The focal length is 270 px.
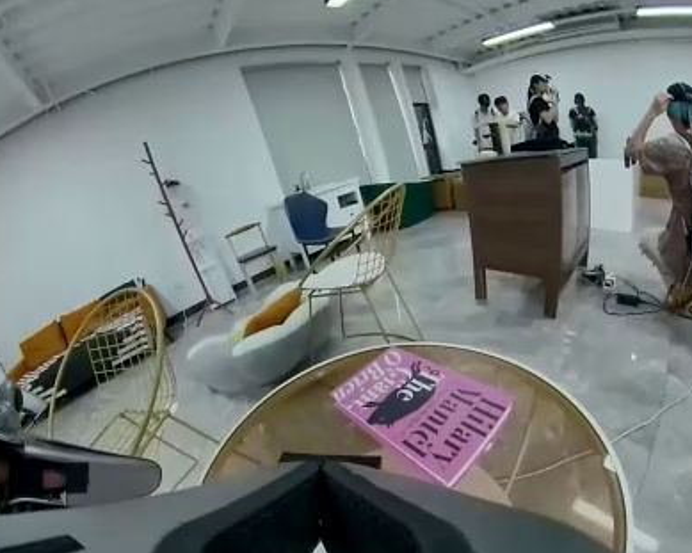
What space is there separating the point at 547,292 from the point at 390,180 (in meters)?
3.534

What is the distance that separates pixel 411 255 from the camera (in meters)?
2.552

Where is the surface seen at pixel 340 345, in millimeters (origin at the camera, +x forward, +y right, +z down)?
(1407, -26, 370)

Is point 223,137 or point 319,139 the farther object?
point 319,139

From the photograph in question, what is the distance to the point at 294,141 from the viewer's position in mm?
3327

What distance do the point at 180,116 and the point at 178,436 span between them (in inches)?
120.39

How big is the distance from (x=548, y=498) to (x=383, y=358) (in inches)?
13.22

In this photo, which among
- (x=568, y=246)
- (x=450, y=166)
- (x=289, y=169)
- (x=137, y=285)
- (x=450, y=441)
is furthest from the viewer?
(x=450, y=166)

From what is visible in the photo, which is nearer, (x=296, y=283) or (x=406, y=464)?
(x=406, y=464)

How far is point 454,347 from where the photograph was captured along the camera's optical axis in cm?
49.5

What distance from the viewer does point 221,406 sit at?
3.800 feet

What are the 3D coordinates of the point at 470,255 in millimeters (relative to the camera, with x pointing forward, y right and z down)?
(2168, 1025, -197)

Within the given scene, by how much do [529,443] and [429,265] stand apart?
76.93 inches

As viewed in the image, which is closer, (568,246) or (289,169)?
(568,246)

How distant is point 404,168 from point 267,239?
2.633m

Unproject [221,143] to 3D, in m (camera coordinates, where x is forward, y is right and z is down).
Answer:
(2.748, -1.338, -1.530)

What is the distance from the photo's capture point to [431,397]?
1.172 feet

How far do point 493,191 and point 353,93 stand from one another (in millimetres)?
3425

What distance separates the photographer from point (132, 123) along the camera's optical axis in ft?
7.148

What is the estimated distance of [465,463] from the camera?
24.9cm

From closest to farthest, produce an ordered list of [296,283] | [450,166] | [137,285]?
[296,283] → [137,285] → [450,166]

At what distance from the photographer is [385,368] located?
0.445m

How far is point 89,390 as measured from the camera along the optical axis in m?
1.632
